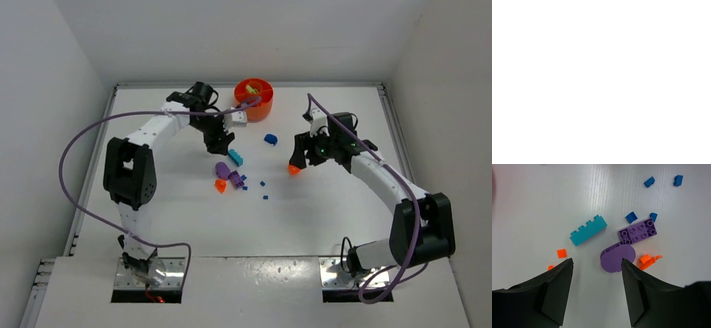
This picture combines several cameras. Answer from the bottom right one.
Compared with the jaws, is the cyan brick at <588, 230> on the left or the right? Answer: left
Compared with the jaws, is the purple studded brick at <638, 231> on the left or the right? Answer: right
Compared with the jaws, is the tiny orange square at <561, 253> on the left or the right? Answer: left
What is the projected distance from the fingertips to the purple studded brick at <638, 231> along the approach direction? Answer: 8.8 centimeters
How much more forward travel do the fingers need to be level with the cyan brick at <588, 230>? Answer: 7.9 centimeters
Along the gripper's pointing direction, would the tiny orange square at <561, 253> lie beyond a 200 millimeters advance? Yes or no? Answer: no
